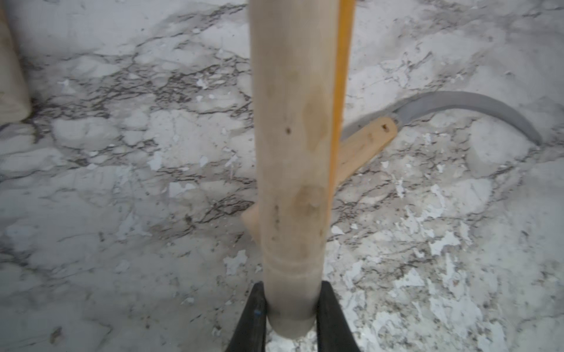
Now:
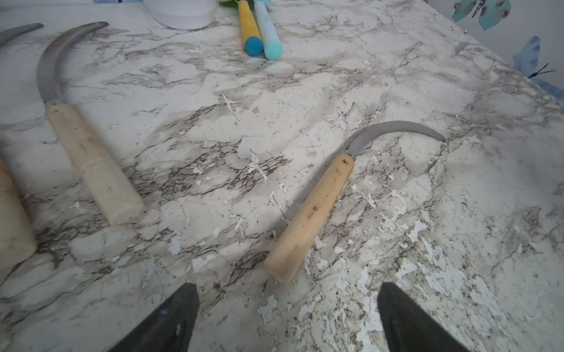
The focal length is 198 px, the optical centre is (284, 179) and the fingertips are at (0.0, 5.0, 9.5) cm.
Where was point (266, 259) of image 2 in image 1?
[245, 211]
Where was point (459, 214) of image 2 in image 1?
[511, 244]
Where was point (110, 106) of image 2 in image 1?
out of view
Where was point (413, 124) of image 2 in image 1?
[504, 108]
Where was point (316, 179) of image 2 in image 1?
[339, 139]
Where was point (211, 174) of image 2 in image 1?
[216, 93]
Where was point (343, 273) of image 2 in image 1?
[331, 257]
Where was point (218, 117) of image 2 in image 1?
[245, 23]
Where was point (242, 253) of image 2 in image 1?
[225, 195]
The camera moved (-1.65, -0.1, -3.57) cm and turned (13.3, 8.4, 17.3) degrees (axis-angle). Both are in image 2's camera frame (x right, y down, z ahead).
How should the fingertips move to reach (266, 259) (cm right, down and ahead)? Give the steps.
Match in image 1: (245, 211)
Lens distortion: small
Corrected for the turn = (245, 211) rotated by (-13.3, -8.4, -17.3) degrees = (230, 279)
Shift in x = 230 - 266 = -36 px
Pixels from centre = 230 - 284 = -54 px
Depth = (focal length · move right - pixels from centre · move ahead) / shift = (198 · (-1.65) - (-54) · (-3.57)) / (-36) = (-326.7 - 192.78) / (-36) = -519.48 / (-36) = 14.4 cm
Right of the camera ≈ -1.3 cm
Down from the camera ≈ 5.5 cm
From the fingertips = (right, down, depth) - fingertips = (-1.3, 5.5, 14.4) - (0.0, 5.0, 9.5) = (-1.3, 0.5, 4.9) cm
Between the fingers? no
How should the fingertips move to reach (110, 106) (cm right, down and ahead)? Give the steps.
Match in image 1: out of view, so can't triangulate
Depth by eye ≈ 20.2 cm
Right of the camera ≈ -17.9 cm
Down from the camera ≈ -7.0 cm
From the fingertips = (right, down, depth) - fingertips = (-17.9, -7.0, 20.2) - (0.0, 5.0, 9.5) = (-17.9, -12.0, 10.7) cm
Between the fingers? no
